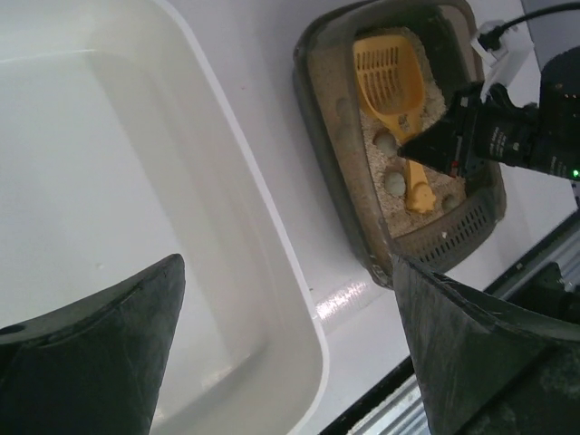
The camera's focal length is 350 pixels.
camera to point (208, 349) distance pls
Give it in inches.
15.9 inches
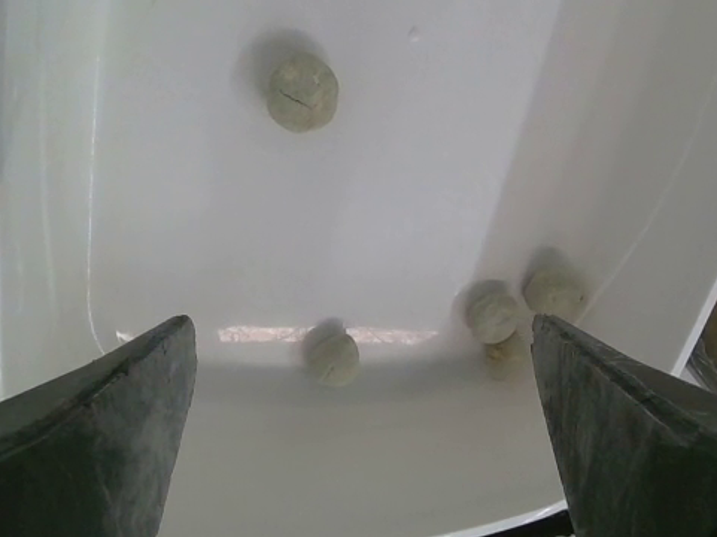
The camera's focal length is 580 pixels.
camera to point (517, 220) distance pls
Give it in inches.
13.5 inches
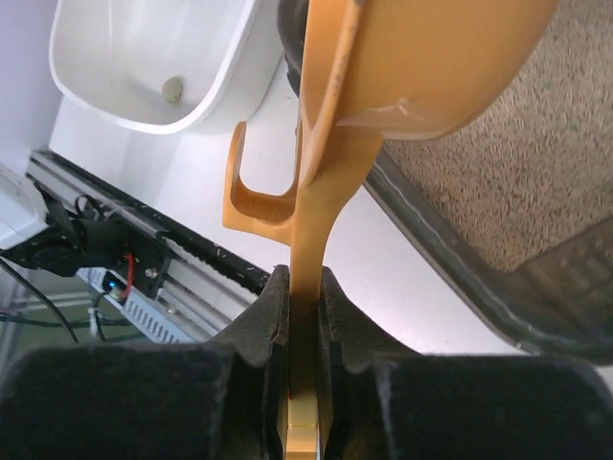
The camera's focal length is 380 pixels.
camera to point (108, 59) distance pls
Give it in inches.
20.9 inches
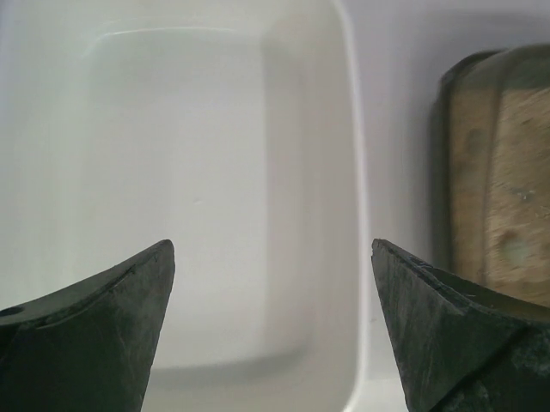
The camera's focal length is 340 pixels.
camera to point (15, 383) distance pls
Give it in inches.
2.4 inches
